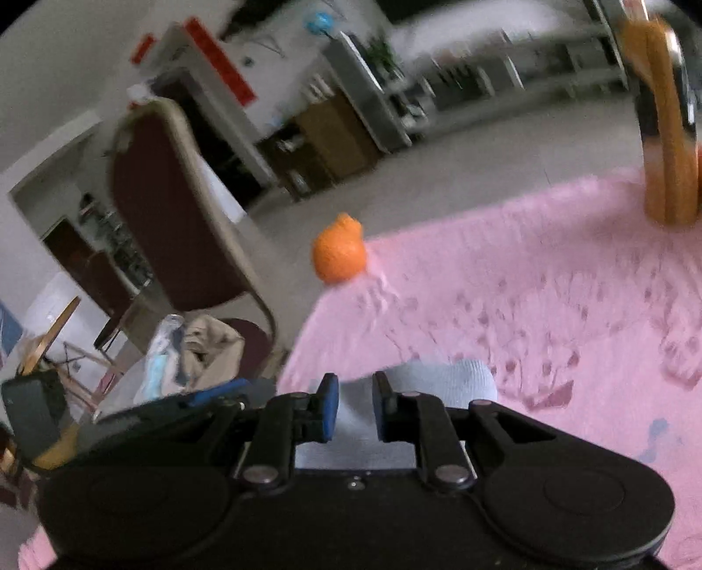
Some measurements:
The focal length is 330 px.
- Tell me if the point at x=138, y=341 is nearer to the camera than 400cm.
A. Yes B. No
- A.
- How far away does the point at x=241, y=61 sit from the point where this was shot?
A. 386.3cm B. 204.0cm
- B.
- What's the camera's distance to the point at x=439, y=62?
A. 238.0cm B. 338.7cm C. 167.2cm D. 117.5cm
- C.
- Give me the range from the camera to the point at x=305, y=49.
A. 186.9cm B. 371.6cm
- A.
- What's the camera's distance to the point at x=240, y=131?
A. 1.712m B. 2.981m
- B.
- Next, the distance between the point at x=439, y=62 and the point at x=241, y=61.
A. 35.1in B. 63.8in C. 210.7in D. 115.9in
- B.
